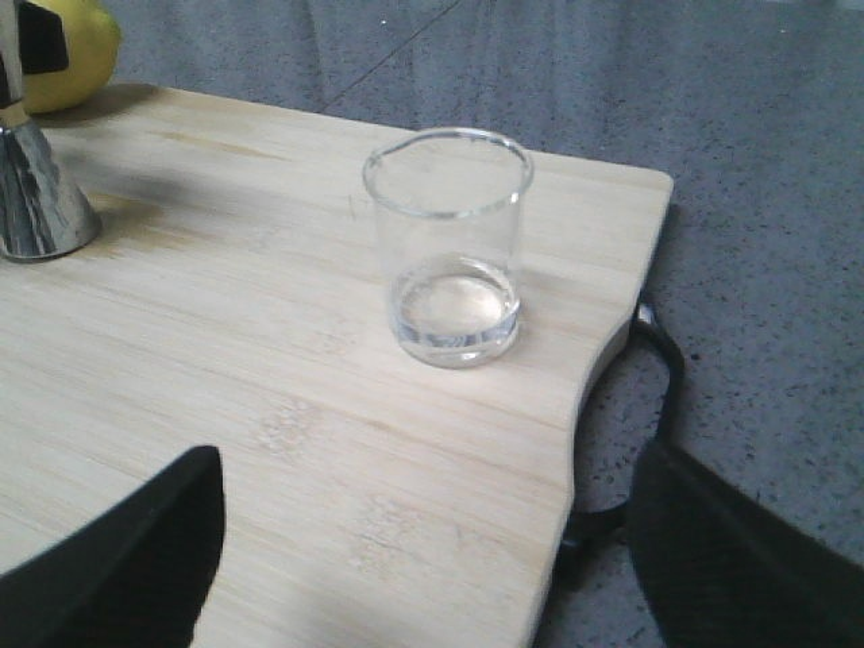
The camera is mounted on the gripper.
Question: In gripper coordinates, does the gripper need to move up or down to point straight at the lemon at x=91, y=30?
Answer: Move up.

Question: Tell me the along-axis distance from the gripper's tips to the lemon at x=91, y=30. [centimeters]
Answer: It's 27.1 centimeters.

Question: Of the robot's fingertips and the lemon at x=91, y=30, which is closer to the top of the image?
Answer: The lemon at x=91, y=30 is nearer the top of the image than the robot's fingertips.

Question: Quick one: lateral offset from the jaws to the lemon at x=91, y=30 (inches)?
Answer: From here, 6.8 inches to the left.

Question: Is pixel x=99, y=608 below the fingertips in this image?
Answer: Yes.

